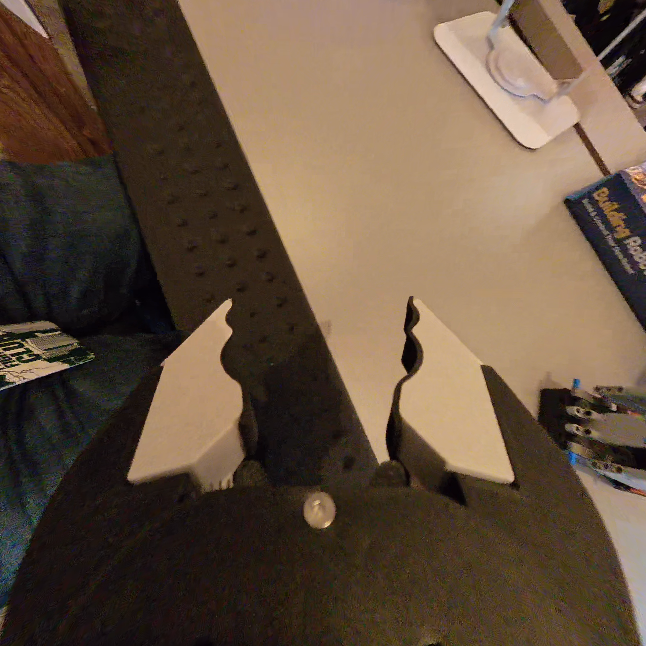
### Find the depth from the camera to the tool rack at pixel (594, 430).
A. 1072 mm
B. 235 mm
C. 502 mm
B

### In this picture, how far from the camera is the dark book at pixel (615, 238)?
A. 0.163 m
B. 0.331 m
B

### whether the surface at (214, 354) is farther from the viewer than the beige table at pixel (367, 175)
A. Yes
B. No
B

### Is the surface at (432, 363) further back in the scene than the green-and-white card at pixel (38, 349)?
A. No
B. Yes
A

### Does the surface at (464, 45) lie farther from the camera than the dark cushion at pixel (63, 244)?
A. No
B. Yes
B

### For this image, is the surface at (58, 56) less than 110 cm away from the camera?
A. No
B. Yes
B

